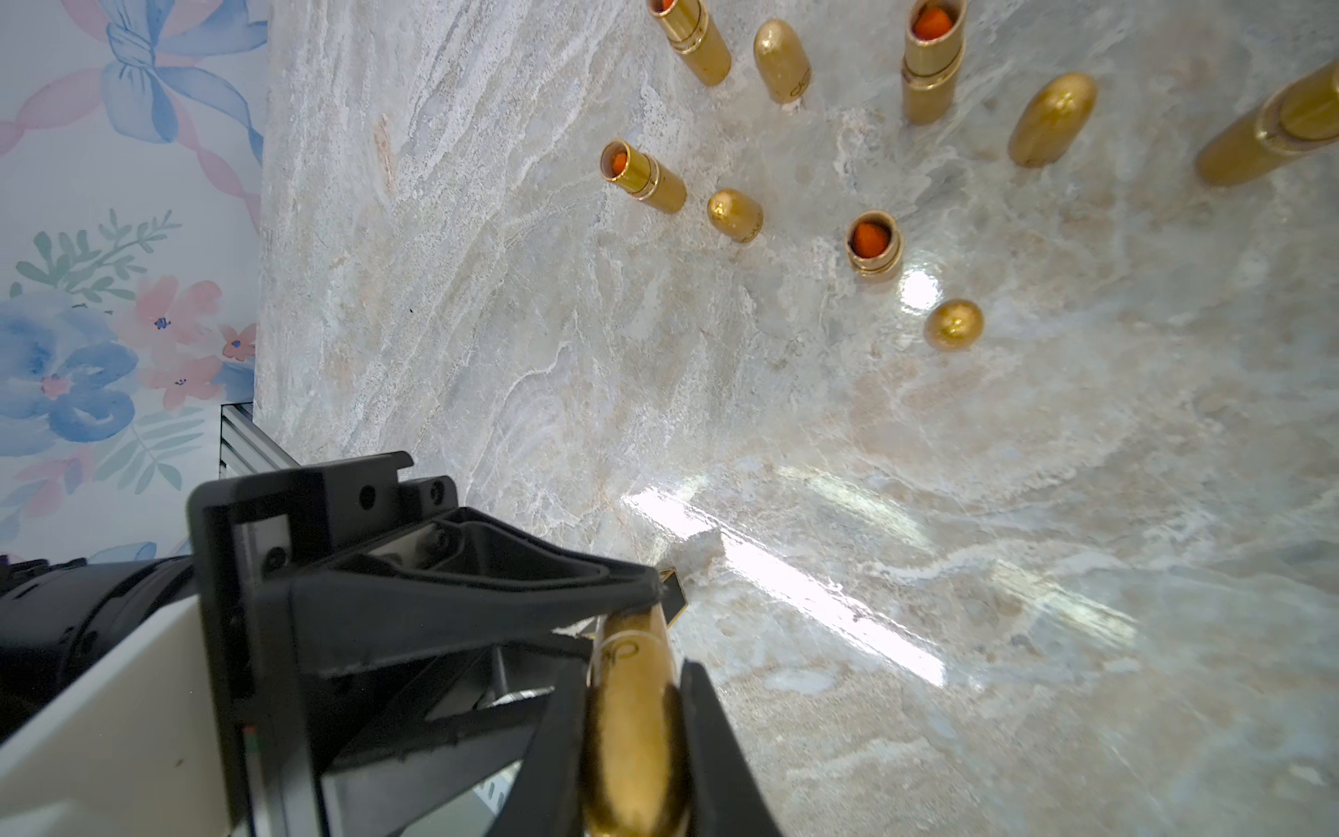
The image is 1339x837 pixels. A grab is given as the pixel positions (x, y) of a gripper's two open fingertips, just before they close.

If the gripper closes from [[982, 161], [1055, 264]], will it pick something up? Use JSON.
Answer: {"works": false, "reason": "slips"}

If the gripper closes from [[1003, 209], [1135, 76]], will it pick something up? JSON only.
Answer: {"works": true}

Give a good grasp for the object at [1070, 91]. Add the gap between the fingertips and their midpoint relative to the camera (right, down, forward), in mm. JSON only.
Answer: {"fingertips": [[986, 116], [1105, 153]], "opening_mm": 41, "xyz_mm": [150, -99, 174]}

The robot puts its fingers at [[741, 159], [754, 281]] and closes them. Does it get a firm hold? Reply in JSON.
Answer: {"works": true}

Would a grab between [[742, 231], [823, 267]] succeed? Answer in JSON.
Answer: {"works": false, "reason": "finger_hits_object"}

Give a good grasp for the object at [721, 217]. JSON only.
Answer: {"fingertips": [[720, 259], [770, 181]]}

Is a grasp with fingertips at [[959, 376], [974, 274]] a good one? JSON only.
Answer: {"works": true}

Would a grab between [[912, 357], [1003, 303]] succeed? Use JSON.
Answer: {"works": true}

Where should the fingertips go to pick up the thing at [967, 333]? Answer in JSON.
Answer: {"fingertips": [[928, 284], [976, 370]]}

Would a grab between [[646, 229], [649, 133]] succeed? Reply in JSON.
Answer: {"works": true}

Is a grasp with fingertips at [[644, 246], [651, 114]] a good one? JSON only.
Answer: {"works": true}

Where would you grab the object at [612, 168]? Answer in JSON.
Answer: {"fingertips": [[630, 223], [669, 138]]}

